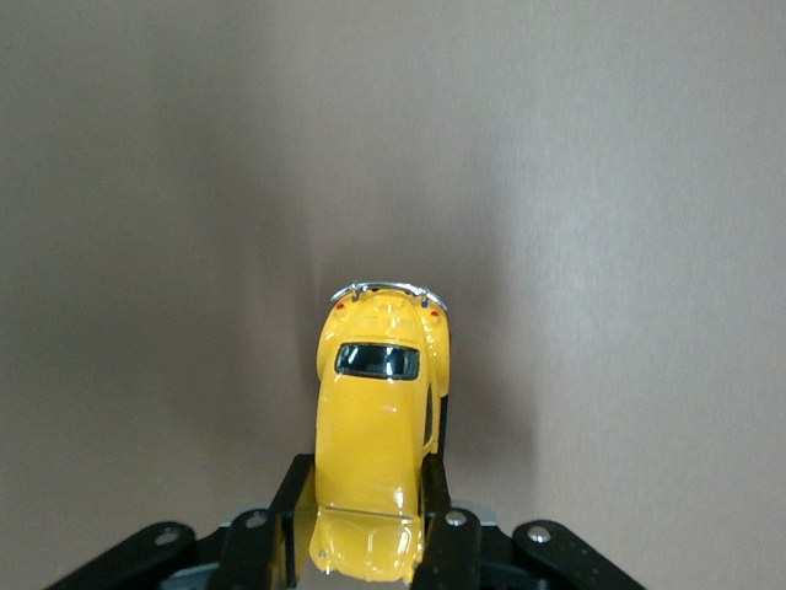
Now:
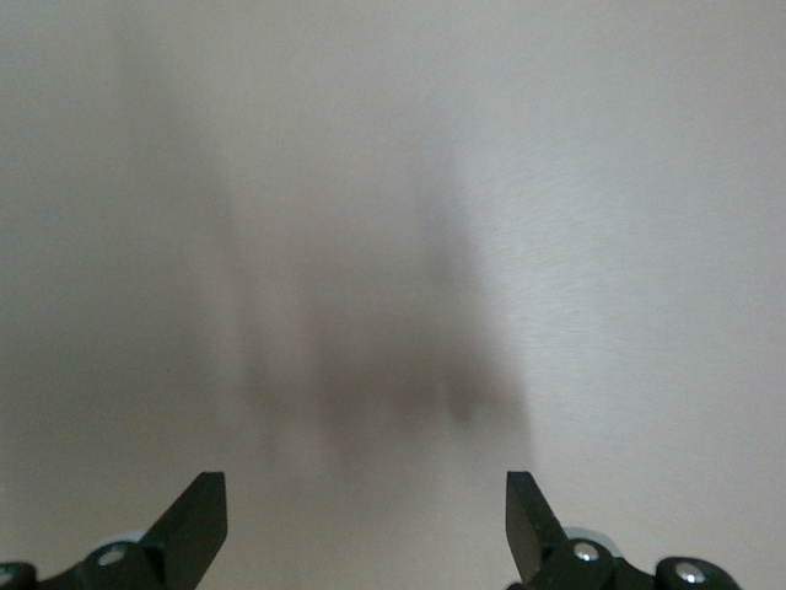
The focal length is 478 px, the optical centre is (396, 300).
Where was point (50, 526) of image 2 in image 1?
[30, 140]
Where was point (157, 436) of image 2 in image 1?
[177, 24]
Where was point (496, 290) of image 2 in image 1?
out of view
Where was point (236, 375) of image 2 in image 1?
out of view
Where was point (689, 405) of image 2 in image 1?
out of view
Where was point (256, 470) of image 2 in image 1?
[300, 73]
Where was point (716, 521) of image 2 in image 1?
out of view
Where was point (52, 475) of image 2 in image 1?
[36, 71]
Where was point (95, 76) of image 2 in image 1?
out of view
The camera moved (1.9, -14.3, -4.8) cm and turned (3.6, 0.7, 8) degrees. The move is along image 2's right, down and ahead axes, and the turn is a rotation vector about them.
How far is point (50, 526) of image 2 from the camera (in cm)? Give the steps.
In image 1: (30, 140)
Lens distortion: small
Corrected for the turn = (30, 140) rotated by (-3.6, -0.7, -8) degrees = (10, 223)
Shift in y = 223 − 526 = -303 px
Pixels from centre = 223 − 300 = -77 px
Depth = (focal length × move down − pixels from centre × move ahead) ÷ shift = (478 × (-14.3) − (-77) × (-4.8)) ÷ (-303) = (-6835.4 − 369.6) ÷ (-303) = -7205 ÷ (-303) = 23.8 cm
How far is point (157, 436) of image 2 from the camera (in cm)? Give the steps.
In image 1: (177, 24)
Lens distortion: small
Corrected for the turn = (177, 24) rotated by (-3.6, -0.7, -8) degrees = (144, 93)
Shift in y = 93 − 436 = -343 px
Pixels from centre = 93 − 300 = -207 px
Depth = (focal length × move down − pixels from centre × move ahead) ÷ shift = (478 × (-14.3) − (-207) × (-4.8)) ÷ (-343) = (-6835.4 − 993.6) ÷ (-343) = -7829 ÷ (-343) = 22.8 cm
